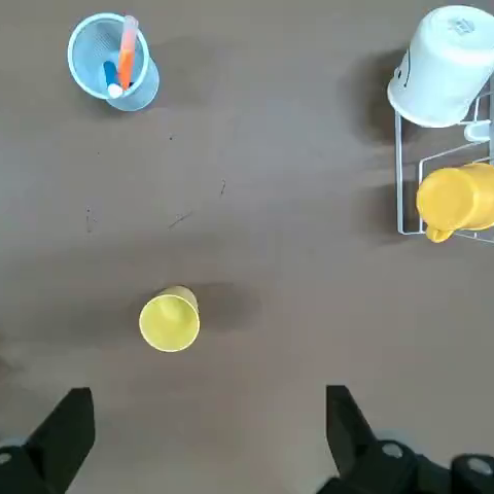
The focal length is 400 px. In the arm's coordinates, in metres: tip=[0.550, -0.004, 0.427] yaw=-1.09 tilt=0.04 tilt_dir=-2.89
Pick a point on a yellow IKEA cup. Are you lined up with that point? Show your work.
Yellow IKEA cup: pixel (470, 196)
Going straight down, the gripper lands at: (232, 242)
Gap right in the image: about 0.242 m
Gap up in the image: about 0.068 m
Image right, in the arm's axes = (cos(yaw), sin(yaw)) = (cos(-1.09), sin(-1.09)) = (0.462, -0.887)
Image up, in the arm's axes = (-sin(yaw), cos(yaw)) = (0.887, 0.462)
Move = gap right * image right + gap up * image up = 0.242 * (0.462, -0.887) + 0.068 * (0.887, 0.462) = (0.172, -0.183) m
Target = tip + move = (0.550, -0.004) + (0.172, -0.183) = (0.722, -0.187) m
Length of the move = sqrt(0.172^2 + (-0.183)^2) = 0.251 m
Lined up (within 0.02 m)? 0.251 >= 0.02, so no
